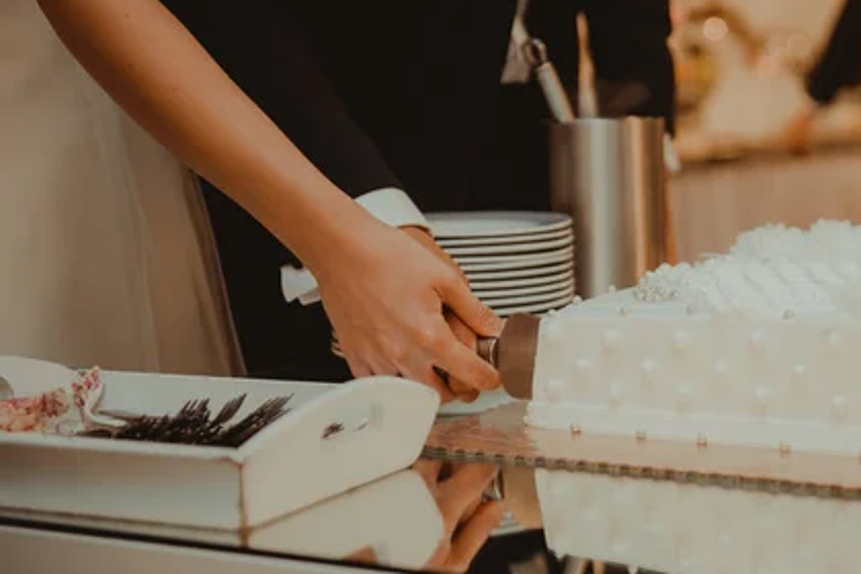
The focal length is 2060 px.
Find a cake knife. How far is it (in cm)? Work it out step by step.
Location: (513, 353)
Edges: (513, 396), (517, 314)
Size in the image = √((517 - 513)² + (396 - 314)²) = 82 px
True size ≈ 5.6 cm
Depth = focal length · true size / size in the image = 2060 · 5.6 / 82 = 140.7 cm
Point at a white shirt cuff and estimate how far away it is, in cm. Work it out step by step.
Location: (376, 208)
Edges: (283, 296), (408, 195)
Size in the image = √((408 - 283)² + (296 - 195)²) = 161 px
True size ≈ 11.3 cm
Depth = focal length · true size / size in the image = 2060 · 11.3 / 161 = 144.6 cm
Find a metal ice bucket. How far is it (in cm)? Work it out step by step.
Location: (611, 197)
Edges: (605, 119), (618, 288)
Size in the image = √((618 - 605)² + (288 - 119)²) = 169 px
True size ≈ 13.7 cm
Depth = focal length · true size / size in the image = 2060 · 13.7 / 169 = 167.0 cm
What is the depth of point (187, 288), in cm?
171.1
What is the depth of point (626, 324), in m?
1.38
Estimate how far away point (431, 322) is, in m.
1.35
